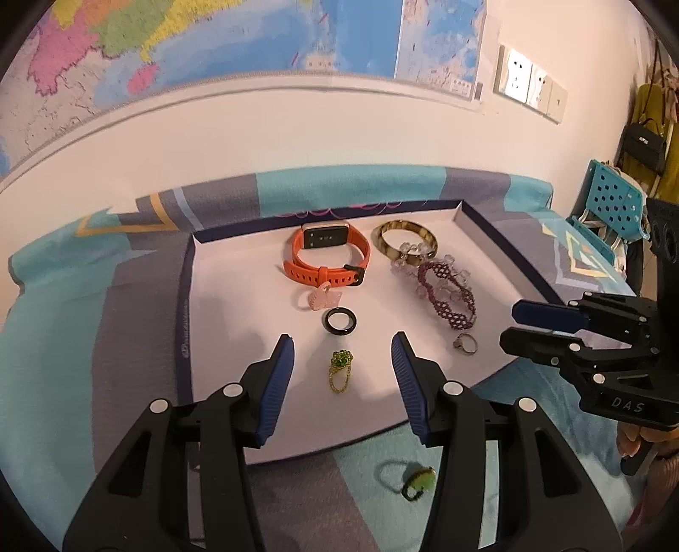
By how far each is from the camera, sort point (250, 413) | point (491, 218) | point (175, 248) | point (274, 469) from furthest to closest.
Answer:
point (491, 218), point (175, 248), point (274, 469), point (250, 413)

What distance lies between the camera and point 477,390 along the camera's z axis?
14.9cm

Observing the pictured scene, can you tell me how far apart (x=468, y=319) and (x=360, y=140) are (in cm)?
22.8

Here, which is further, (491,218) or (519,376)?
(491,218)

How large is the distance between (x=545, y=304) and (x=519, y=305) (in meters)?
0.021

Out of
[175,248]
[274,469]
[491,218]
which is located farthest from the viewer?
[491,218]

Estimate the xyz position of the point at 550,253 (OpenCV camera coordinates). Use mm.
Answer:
(295, -28, 281)

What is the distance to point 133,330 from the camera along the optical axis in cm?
15.4

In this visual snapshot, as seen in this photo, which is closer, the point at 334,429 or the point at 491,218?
the point at 334,429

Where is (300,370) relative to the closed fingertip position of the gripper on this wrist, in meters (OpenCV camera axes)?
(-0.025, 0.026, 0.023)

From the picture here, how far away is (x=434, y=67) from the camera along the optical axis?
235 millimetres

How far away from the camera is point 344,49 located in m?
0.199

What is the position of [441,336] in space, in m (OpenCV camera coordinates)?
(0.075, 0.047, 0.180)

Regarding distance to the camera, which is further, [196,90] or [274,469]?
[196,90]

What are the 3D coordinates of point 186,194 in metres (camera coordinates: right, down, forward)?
(-0.163, -0.083, 0.230)

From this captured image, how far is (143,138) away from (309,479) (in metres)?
0.323

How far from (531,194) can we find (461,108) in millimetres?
272

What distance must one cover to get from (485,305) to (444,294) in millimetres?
44

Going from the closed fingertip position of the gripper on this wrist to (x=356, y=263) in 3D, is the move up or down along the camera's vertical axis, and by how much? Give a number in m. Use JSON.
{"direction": "up", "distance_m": 0.043}

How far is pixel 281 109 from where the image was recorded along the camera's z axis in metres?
0.228

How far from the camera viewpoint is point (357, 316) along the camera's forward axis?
18.7 centimetres

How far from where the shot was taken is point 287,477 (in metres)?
0.106

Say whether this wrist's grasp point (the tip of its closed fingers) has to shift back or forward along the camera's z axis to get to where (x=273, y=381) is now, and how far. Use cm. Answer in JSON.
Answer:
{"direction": "back", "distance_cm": 4.4}

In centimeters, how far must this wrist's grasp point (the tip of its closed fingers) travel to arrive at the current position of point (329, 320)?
5.2

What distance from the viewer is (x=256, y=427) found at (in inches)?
2.56

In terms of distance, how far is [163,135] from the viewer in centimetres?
19.5

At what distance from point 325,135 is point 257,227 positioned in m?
0.134
